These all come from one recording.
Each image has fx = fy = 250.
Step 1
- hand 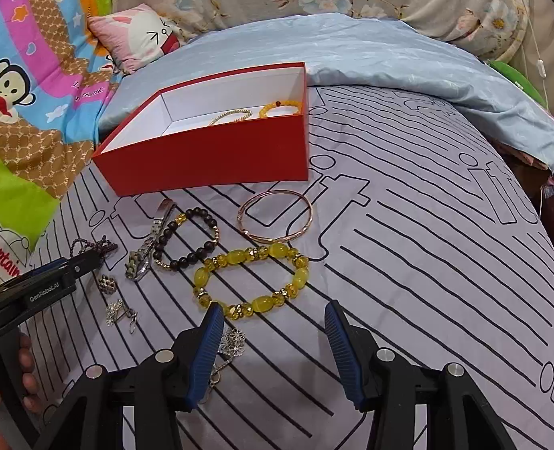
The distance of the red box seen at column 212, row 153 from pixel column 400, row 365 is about 202 mm.
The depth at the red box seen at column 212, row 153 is 206 mm.
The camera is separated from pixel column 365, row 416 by 103 mm.
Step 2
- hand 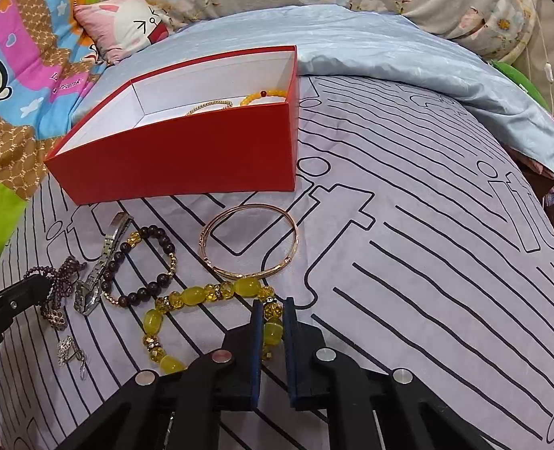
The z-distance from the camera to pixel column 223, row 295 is 131 mm.
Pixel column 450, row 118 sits 236 mm from the camera.
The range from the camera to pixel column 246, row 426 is 89 mm.
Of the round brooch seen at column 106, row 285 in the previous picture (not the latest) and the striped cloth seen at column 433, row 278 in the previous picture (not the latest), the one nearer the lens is the striped cloth.
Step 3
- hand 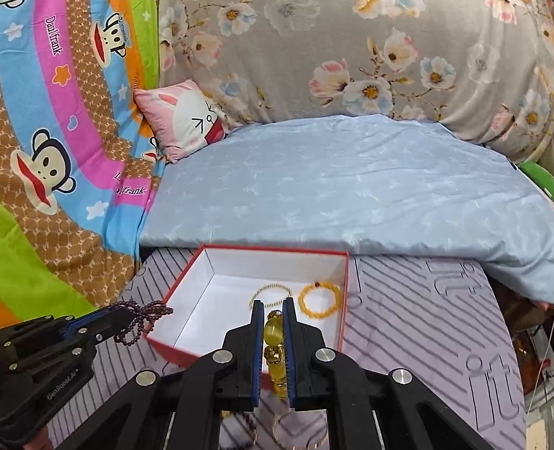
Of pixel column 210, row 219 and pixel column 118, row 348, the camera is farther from pixel column 210, row 219.
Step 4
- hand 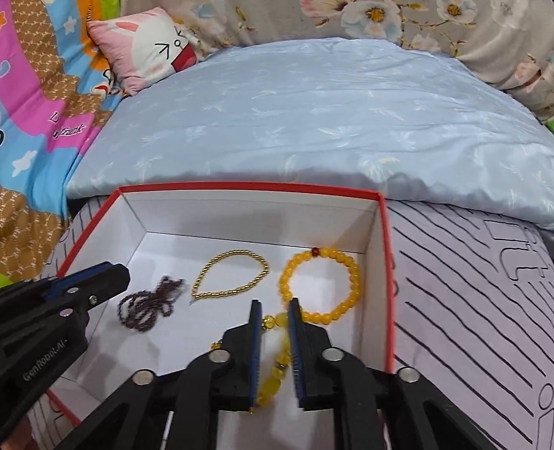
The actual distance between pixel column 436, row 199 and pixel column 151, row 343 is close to 289 mm.
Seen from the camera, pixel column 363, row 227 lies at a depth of 175 mm.
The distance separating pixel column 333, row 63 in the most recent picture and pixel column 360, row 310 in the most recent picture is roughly 627 mm.
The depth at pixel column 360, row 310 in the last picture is 163 mm.
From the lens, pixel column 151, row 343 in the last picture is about 160 mm away.
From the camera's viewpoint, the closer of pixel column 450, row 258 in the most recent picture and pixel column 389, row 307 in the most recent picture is pixel column 389, row 307 in the most recent picture.
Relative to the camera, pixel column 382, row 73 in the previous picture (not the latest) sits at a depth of 827 mm.
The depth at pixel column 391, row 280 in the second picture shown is 126 mm.
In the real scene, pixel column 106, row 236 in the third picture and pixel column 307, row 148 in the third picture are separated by 650 mm, point to point.
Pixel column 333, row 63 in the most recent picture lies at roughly 545 mm from the camera.
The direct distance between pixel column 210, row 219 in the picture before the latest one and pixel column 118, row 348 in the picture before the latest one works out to 308 mm.
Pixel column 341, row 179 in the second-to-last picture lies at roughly 583 mm from the camera.
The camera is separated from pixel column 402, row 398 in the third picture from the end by 51 mm.
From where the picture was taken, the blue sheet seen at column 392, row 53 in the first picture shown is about 430 mm away.
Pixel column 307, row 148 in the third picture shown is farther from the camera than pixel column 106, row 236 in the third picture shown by 316 mm.
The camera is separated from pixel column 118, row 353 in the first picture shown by 144 mm.
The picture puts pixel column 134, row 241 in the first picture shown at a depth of 211 mm.
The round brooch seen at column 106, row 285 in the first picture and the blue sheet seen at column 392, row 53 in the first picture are 666 mm apart.
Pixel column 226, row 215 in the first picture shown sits 212 mm from the camera.
